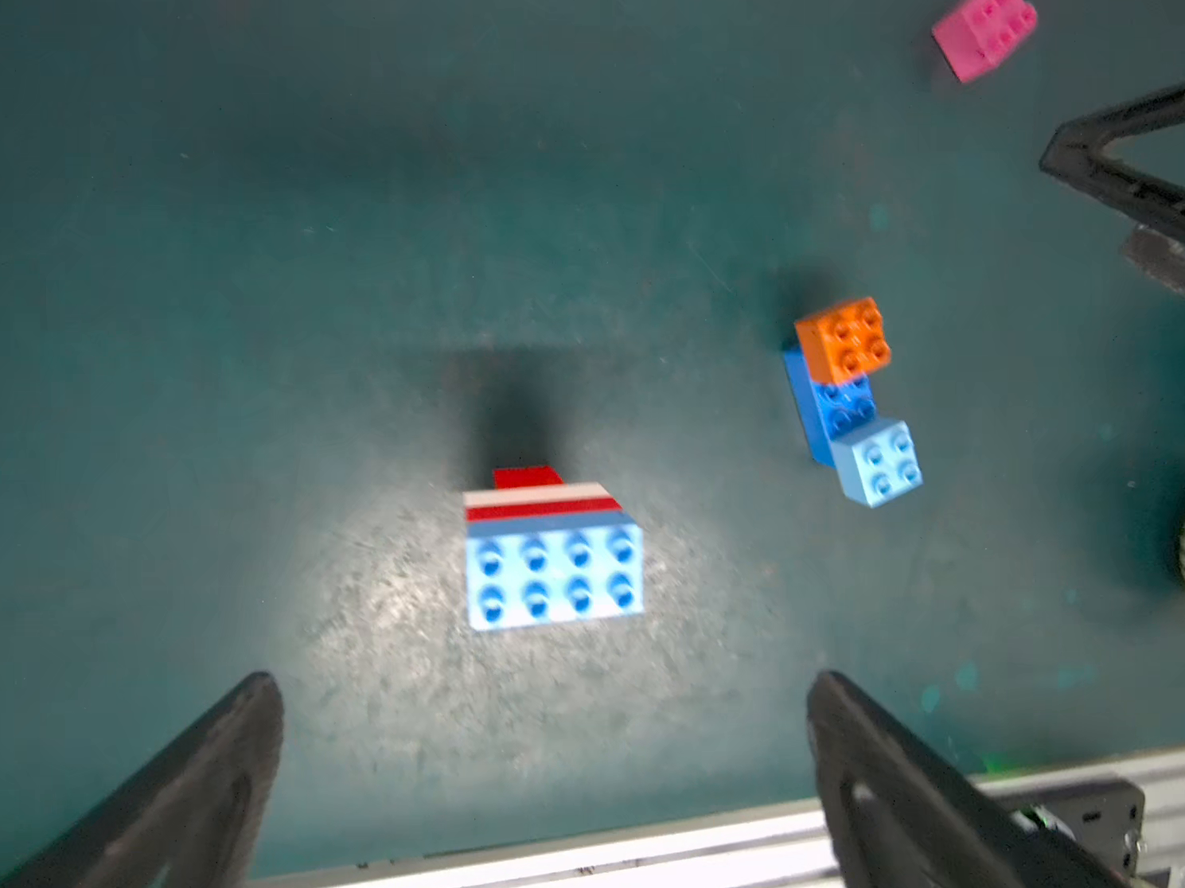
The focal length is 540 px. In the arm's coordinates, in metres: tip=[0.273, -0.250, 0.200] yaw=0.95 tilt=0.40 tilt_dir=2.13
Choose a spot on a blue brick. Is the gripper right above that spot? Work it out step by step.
Blue brick: at (557, 567)
Spot straight below the gripper: (499, 540)
Gap right in the picture ≈ 0.020 m
Gap up in the picture ≈ -0.009 m
Picture right, in the arm's axes = (cos(yaw), sin(yaw)) = (cos(0.95), sin(0.95)) = (0.582, 0.813)
Picture up, in the arm's axes = (-sin(yaw), cos(yaw)) = (-0.813, 0.582)
Move = gap right × picture right + gap up × picture up = 0.020 × (0.582, 0.813) + (-0.009) × (-0.813, 0.582) = (0.019, 0.011) m
Target = tip + move = (0.273, -0.250) + (0.019, 0.011) = (0.292, -0.239) m
Distance to move = √(0.019² + 0.011²) = 0.022 m
Lined up (within 0.02 m)? 0.022 ≥ 0.02, so no
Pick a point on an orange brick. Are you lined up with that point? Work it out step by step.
Orange brick: at (843, 341)
Spot straight below the gripper: (499, 540)
Gap right in the picture ≈ 0.170 m
Gap up in the picture ≈ 0.067 m
Picture right, in the arm's axes = (cos(yaw), sin(yaw)) = (cos(0.95), sin(0.95)) = (0.582, 0.813)
Picture up, in the arm's axes = (-sin(yaw), cos(yaw)) = (-0.813, 0.582)
Move = gap right × picture right + gap up × picture up = 0.170 × (0.582, 0.813) + 0.067 × (-0.813, 0.582) = (0.044, 0.177) m
Target = tip + move = (0.273, -0.250) + (0.044, 0.177) = (0.317, -0.073) m
Distance to move = √(0.044² + 0.177²) = 0.182 m
Lined up (within 0.02 m)? 0.182 ≥ 0.02, so no
